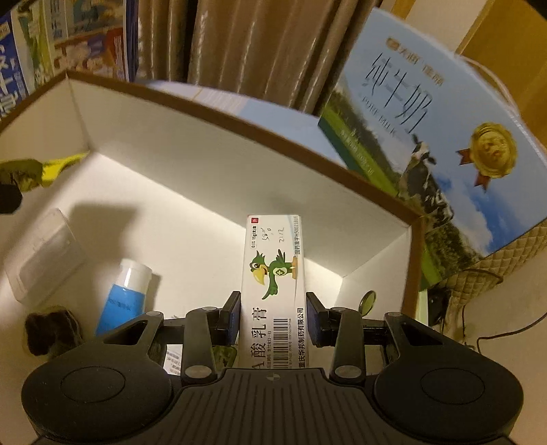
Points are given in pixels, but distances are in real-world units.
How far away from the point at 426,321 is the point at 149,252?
0.302 m

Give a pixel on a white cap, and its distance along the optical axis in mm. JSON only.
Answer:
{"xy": [135, 275], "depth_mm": 176}

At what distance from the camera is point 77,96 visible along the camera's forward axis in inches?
6.77

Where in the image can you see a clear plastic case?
(45, 256)

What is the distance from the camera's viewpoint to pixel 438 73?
0.161m

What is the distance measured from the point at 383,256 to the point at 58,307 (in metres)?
0.263

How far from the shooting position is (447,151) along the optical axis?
0.185m

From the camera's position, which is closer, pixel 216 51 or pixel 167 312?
pixel 167 312

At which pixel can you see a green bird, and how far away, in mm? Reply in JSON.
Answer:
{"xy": [273, 273], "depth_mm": 141}

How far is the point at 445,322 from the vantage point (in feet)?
2.036

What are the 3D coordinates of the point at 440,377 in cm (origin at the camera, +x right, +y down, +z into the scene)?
(4.2, 3.6, 4.7)

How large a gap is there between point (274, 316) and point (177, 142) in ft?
0.477

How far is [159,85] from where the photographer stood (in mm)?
327

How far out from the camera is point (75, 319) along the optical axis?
15.1 centimetres

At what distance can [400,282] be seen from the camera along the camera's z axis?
13.8 centimetres

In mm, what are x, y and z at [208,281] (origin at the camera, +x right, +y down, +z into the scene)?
(-56, 38, 214)

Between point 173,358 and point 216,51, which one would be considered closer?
point 173,358

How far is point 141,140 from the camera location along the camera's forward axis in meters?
0.194

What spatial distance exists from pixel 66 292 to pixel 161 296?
9.7cm

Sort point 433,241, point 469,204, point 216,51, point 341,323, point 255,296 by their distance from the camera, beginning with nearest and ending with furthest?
point 341,323 → point 255,296 → point 469,204 → point 433,241 → point 216,51
